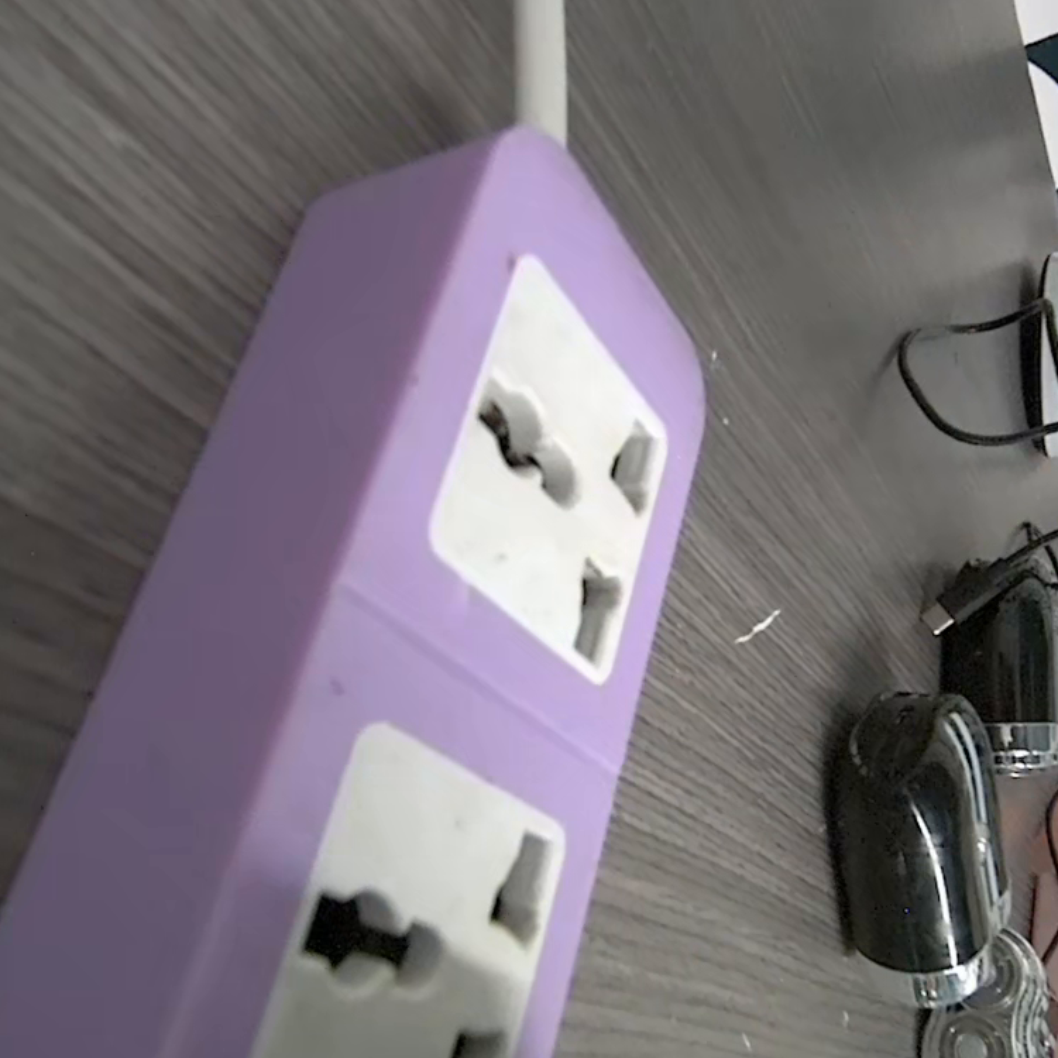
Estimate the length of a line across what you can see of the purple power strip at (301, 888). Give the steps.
Actual size ~ 5.3 cm
Edge pixels: (56, 783), (568, 1003)
Apparent size = sqrt((568 - 56)**2 + (1003 - 783)**2) = 557 px
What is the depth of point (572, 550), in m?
0.099
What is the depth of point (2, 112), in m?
0.086
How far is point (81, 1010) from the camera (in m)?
0.074
